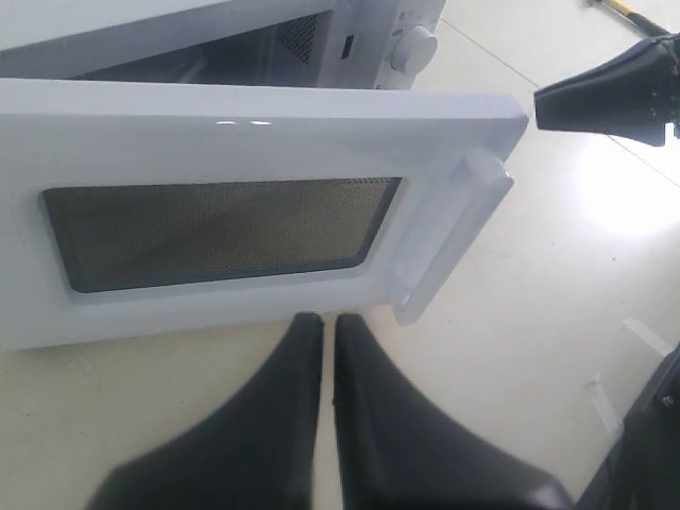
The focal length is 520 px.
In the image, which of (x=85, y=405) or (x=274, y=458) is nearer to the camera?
(x=274, y=458)

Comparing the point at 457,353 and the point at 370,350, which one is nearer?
the point at 370,350

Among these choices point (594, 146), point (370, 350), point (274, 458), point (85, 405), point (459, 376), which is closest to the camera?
point (274, 458)

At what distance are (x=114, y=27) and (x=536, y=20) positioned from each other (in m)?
0.902

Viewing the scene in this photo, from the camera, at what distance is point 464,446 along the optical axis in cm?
6.2

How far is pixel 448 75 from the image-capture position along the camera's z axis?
82.4cm

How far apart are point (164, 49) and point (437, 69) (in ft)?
1.866

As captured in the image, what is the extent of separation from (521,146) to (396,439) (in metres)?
0.747

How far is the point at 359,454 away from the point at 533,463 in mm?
477

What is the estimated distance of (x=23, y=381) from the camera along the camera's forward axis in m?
0.411

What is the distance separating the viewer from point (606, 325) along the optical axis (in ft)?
1.900

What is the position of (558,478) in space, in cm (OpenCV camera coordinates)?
(19.4, 21.7, 46.4)

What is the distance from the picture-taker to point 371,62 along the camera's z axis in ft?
1.565

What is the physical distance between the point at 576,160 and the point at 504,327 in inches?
13.14

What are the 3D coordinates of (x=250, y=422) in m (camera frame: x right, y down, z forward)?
(-0.012, 0.026, 0.072)

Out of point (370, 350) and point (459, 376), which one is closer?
point (370, 350)

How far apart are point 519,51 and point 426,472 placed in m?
0.969

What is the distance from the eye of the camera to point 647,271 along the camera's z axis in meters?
0.644

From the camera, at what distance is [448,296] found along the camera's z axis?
21.96 inches

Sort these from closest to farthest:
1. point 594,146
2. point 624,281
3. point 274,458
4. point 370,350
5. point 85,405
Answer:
point 274,458 < point 370,350 < point 85,405 < point 624,281 < point 594,146

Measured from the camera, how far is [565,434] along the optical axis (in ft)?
1.610

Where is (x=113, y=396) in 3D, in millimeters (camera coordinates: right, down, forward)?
(-177, 131, 417)

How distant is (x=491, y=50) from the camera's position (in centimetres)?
89.9
